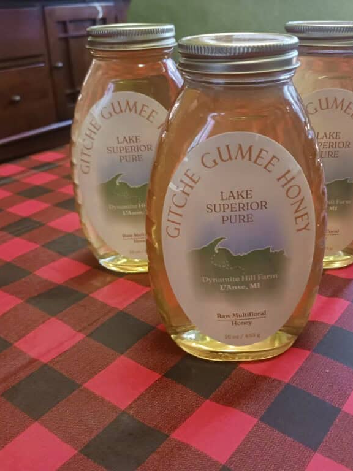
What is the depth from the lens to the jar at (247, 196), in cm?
22.6
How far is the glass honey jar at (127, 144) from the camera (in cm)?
30.1
